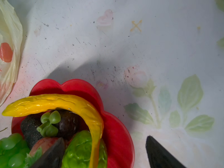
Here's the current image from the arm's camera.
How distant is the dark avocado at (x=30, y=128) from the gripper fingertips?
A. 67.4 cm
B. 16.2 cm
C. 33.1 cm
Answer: B
